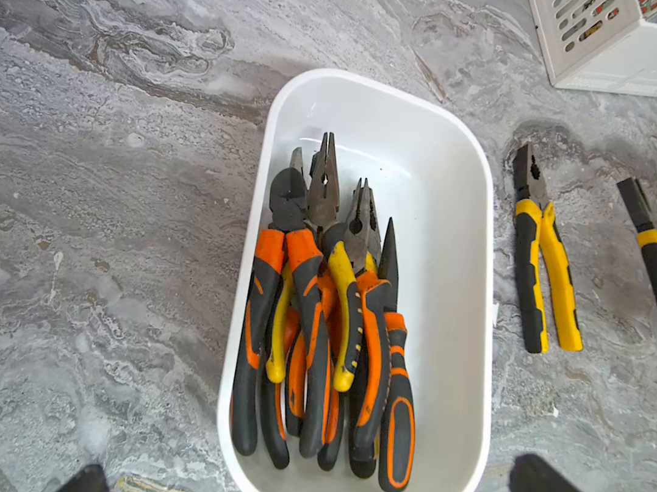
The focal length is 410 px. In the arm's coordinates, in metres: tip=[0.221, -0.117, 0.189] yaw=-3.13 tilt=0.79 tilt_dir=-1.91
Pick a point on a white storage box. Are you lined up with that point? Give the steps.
White storage box: pixel (404, 144)
Going straight down, the gripper lands at: (232, 414)
Gap right in the picture ~ 0.126 m
Gap up in the picture ~ 0.173 m
Picture right, in the arm's axes = (cos(yaw), sin(yaw)) = (cos(-3.13), sin(-3.13)) = (-1.000, -0.012)
Picture up, in the arm's axes = (-sin(yaw), cos(yaw)) = (0.012, -1.000)
Move = gap right * picture right + gap up * picture up = 0.126 * (-1.000, -0.012) + 0.173 * (0.012, -1.000) = (-0.124, -0.175) m
New position = tip + move = (0.221, -0.117) + (-0.124, -0.175) = (0.097, -0.292) m
Distance to move = sqrt((-0.124)**2 + (-0.175)**2) = 0.214 m
Lined up (within 0.02 m)? 0.214 >= 0.02, so no
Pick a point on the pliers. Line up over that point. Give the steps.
Pliers: pixel (538, 238)
Going straight down, the gripper lands at: (232, 414)
Gap right in the picture ~ 0.266 m
Gap up in the picture ~ 0.120 m
Picture right, in the arm's axes = (cos(yaw), sin(yaw)) = (cos(-3.13), sin(-3.13)) = (-1.000, -0.012)
Picture up, in the arm's axes = (-sin(yaw), cos(yaw)) = (0.012, -1.000)
Move = gap right * picture right + gap up * picture up = 0.266 * (-1.000, -0.012) + 0.120 * (0.012, -1.000) = (-0.265, -0.123) m
New position = tip + move = (0.221, -0.117) + (-0.265, -0.123) = (-0.044, -0.240) m
Distance to move = sqrt((-0.265)**2 + (-0.123)**2) = 0.292 m
Lined up to begin with (within 0.02 m)? 0.292 >= 0.02, so no
